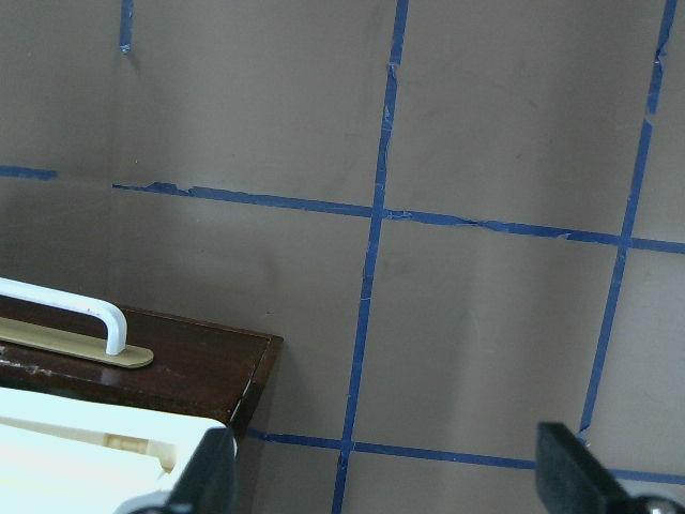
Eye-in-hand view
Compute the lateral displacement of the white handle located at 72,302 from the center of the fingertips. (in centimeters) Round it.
18 centimeters to the left
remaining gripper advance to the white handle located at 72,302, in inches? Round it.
6 inches
